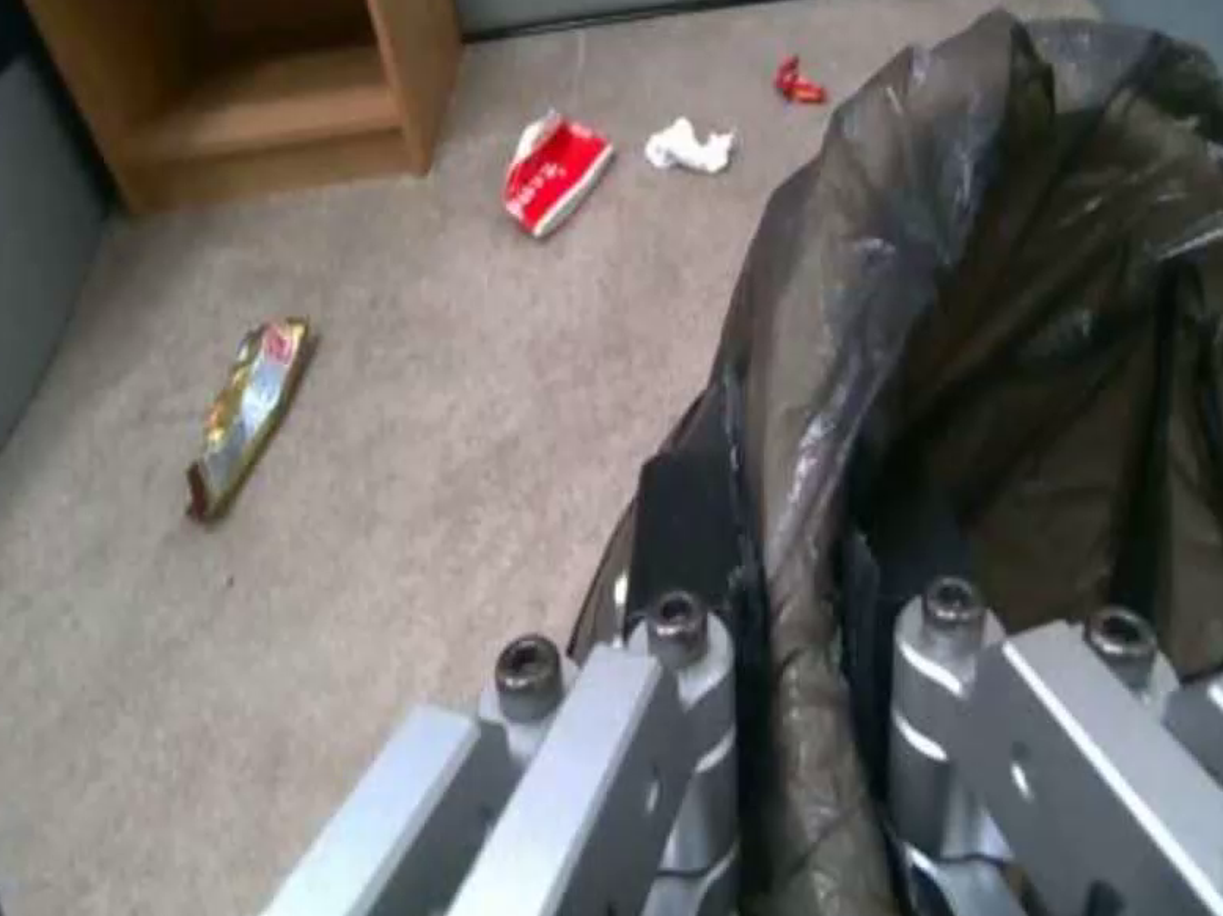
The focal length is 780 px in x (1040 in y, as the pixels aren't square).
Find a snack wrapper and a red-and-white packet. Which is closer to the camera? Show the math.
Snack wrapper: at (253, 399), depth ≈ 76.6 cm
Red-and-white packet: at (563, 156), depth ≈ 96.4 cm
Depths: 76.6 < 96.4
Answer: snack wrapper
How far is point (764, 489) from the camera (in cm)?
12.2
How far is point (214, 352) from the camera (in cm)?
85.1
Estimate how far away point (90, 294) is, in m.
0.931
